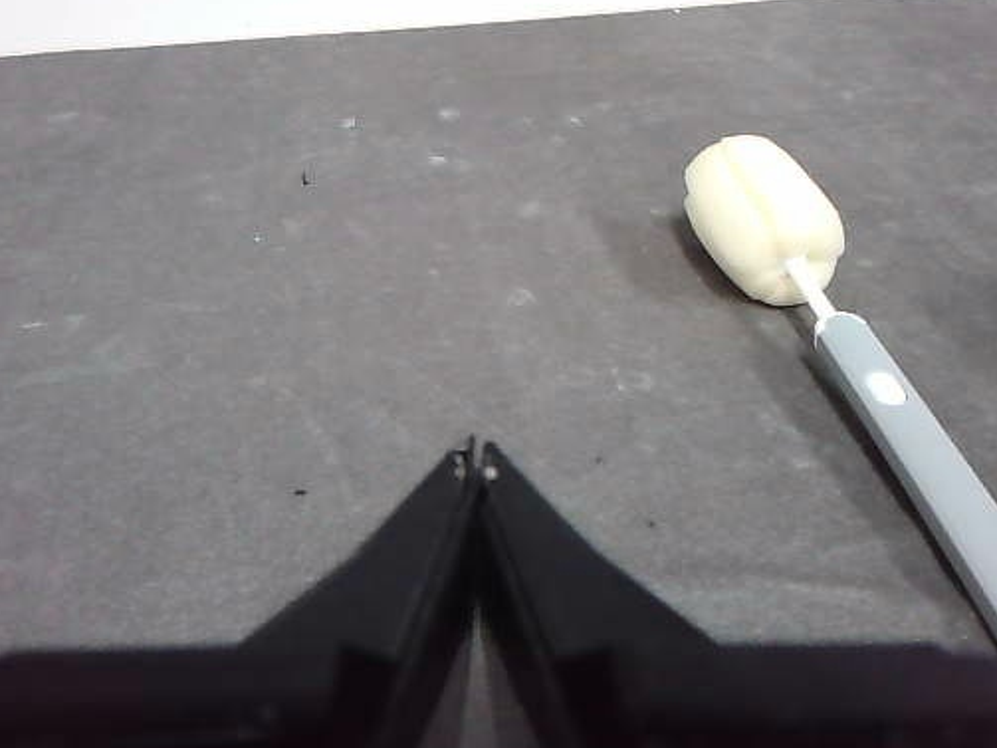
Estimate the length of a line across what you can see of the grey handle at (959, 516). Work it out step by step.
True size: about 2.0 cm
Endpoints: (934, 534), (990, 495)
Apparent size = sqrt((990 - 934)^2 + (534 - 495)^2) = 68 px
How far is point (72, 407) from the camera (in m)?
0.34
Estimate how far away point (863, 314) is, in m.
0.38
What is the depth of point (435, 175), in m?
0.50
